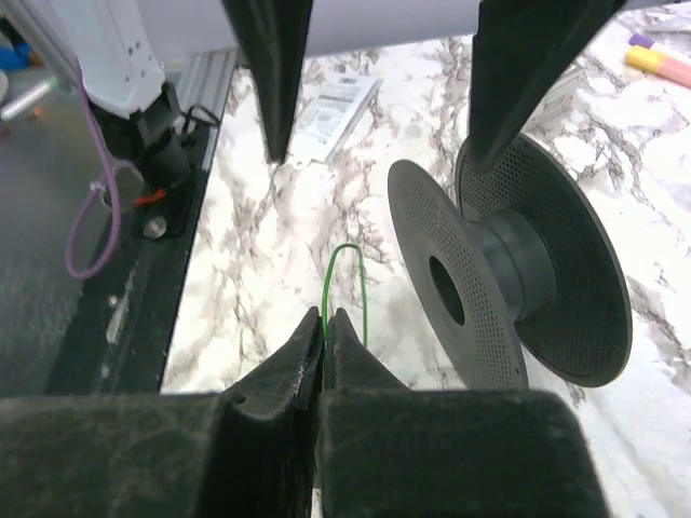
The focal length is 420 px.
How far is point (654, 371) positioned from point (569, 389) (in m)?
0.072

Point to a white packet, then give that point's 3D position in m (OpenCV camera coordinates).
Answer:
[337,106], at (-0.016, -0.218, 0.592)

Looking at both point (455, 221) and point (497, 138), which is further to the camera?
point (455, 221)

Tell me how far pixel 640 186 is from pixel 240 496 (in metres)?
0.530

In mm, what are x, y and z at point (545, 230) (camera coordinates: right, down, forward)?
(124, -20, 266)

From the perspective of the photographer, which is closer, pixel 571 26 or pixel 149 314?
pixel 571 26

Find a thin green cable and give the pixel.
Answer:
(363,292)

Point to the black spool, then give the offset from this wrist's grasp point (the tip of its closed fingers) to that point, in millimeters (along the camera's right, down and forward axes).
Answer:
[507,280], offset (109, -8, 125)

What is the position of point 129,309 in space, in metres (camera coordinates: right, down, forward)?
(-0.245, 0.053, 0.468)

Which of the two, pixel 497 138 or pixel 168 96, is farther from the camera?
pixel 168 96

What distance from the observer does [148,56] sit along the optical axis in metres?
0.403

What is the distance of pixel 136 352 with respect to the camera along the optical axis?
438 millimetres

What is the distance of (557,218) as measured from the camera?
0.812 ft

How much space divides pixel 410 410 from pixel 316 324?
0.306ft

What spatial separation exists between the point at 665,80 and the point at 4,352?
0.847 meters

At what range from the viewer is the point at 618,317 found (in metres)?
0.228

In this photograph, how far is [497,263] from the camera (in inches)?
10.81

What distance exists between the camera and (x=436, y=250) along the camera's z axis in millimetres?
287

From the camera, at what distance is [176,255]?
19.63 inches

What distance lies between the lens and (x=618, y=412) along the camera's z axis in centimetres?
33.9
